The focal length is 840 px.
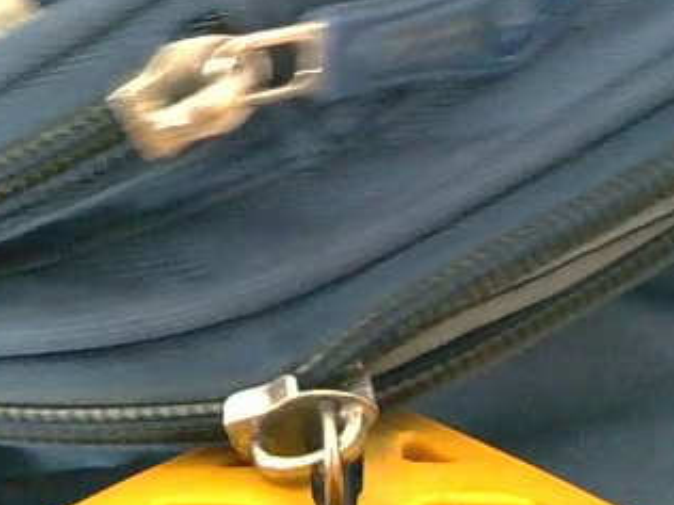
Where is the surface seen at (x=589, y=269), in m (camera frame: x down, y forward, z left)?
(0.002, 0.087, -0.026)

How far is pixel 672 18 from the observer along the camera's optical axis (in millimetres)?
85

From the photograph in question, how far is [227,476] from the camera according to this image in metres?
0.079

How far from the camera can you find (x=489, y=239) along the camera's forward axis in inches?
3.24

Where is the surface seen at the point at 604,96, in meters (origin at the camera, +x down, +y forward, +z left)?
(-0.016, 0.083, -0.027)

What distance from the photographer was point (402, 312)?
3.13 inches

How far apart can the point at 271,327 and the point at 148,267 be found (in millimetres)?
16

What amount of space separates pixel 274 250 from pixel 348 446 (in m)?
0.020

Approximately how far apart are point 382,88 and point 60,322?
0.039 metres

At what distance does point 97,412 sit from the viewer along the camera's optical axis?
8.0 cm

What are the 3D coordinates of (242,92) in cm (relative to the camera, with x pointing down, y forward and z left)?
(-1.6, 8.1, 0.9)

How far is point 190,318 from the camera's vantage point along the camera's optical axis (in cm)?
8.2

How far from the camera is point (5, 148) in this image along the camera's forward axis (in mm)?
83

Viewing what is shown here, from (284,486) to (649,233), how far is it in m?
0.044

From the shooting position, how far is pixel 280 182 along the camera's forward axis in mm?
87

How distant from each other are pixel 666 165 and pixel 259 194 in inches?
1.62

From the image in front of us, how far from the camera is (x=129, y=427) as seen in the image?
0.080 m
